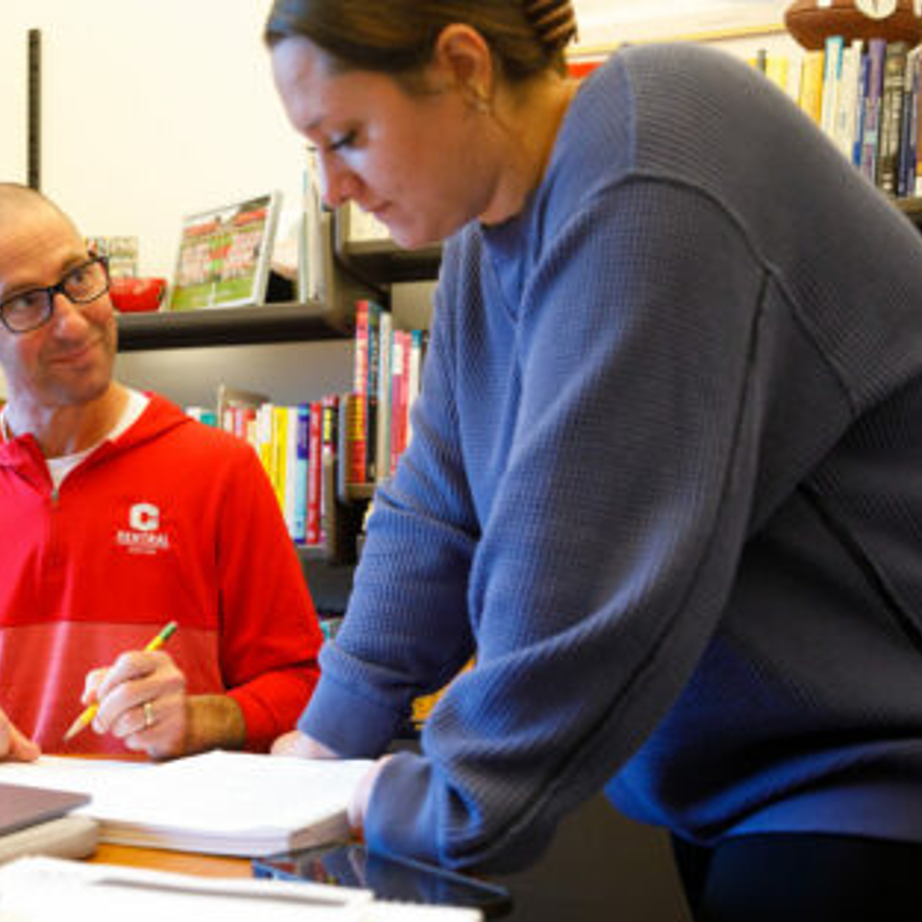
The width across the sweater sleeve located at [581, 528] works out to 8.5 inches.
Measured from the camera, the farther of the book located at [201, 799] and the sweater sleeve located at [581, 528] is the book.
